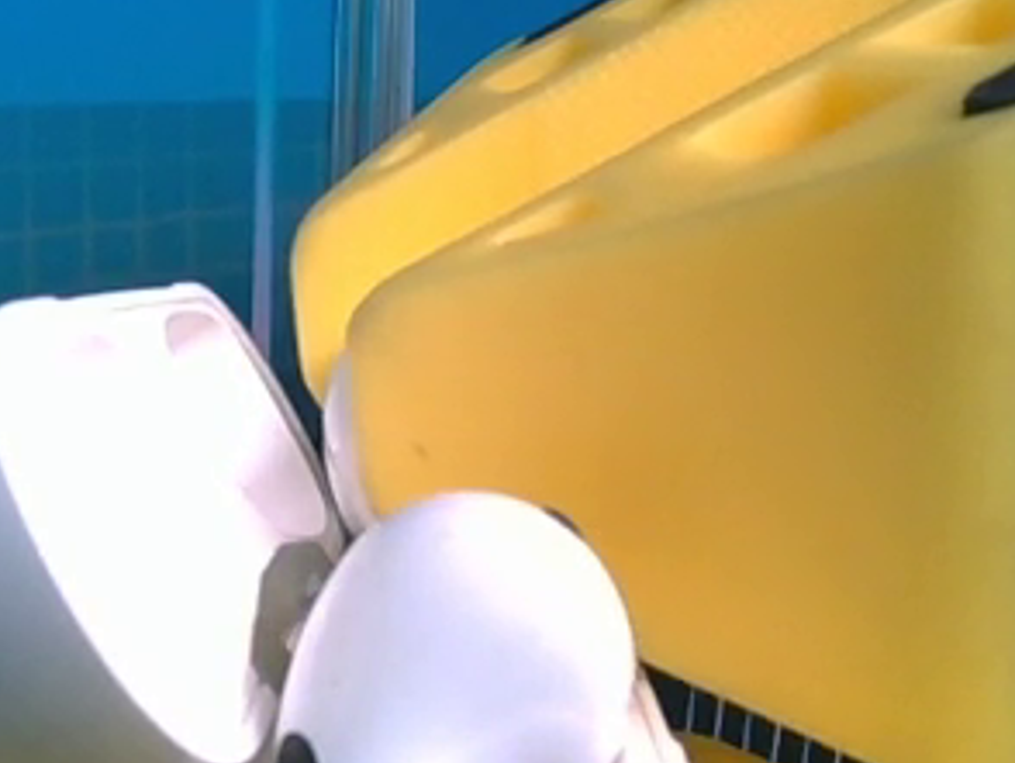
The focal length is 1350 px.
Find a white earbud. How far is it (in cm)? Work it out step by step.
Position in the image: (460, 674)
Endpoints: (289, 675), (634, 689)
Size in the image = sqrt((634 - 289)^2 + (689 - 675)^2) = 345 px
True size: about 1.5 cm
Distance from the camera = focal length * true size / size in the image = 1350 * 1.5 / 345 = 5.9 cm
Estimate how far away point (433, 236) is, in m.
0.100
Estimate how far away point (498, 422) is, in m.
0.072
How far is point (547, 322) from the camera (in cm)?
6.9
